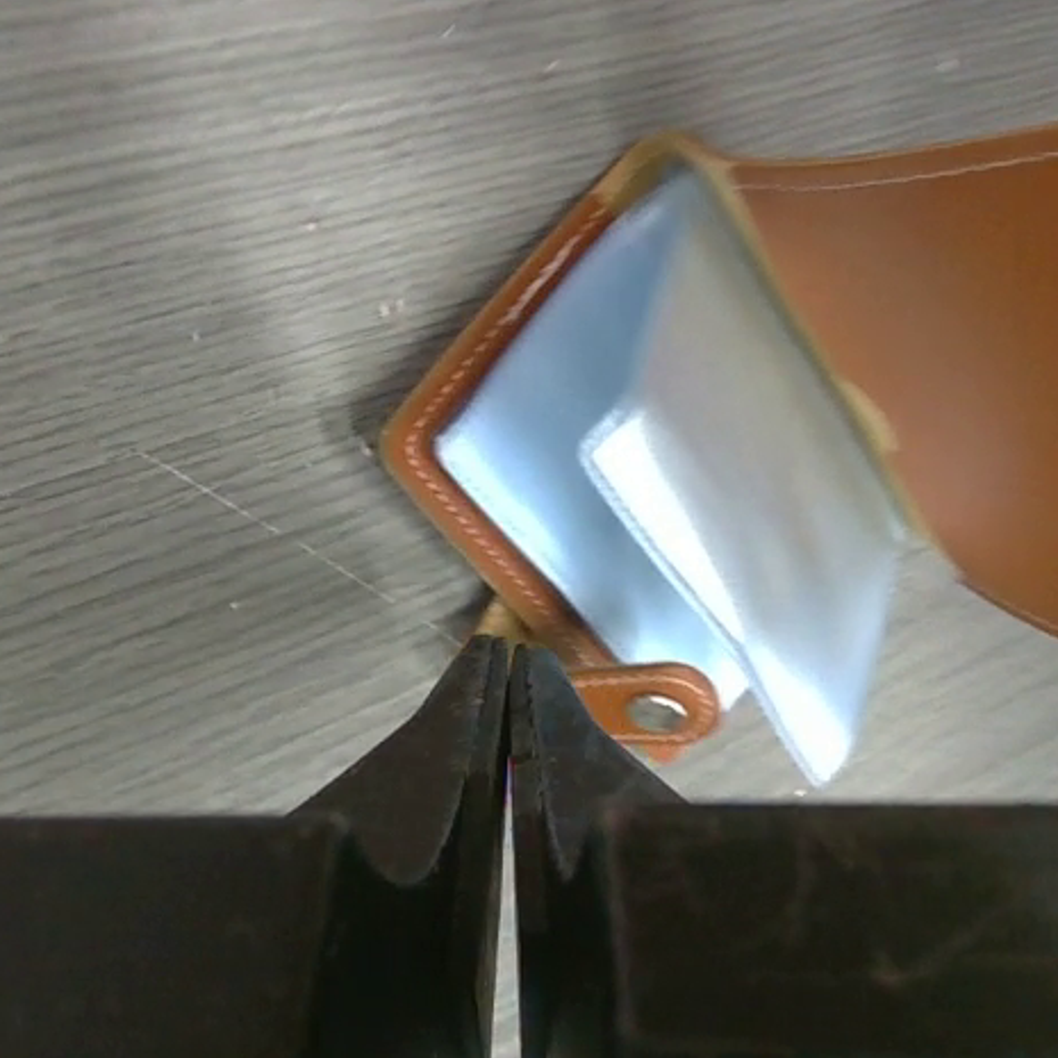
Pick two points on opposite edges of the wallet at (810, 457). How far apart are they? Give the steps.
Physical size ~ 10.2 cm
Edges: (771, 159), (849, 750)
Size in the image = sqrt((849 - 771)**2 + (750 - 159)**2) = 596 px
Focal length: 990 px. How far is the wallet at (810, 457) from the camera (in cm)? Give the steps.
Distance = focal length * physical size / size in the image = 990 * 10.2 / 596 = 16.9 cm
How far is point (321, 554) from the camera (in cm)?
16.4
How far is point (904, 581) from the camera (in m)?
0.23
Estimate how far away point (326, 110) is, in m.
0.14
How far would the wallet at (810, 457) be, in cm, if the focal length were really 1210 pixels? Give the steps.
Distance = focal length * physical size / size in the image = 1210 * 10.2 / 596 = 20.7 cm
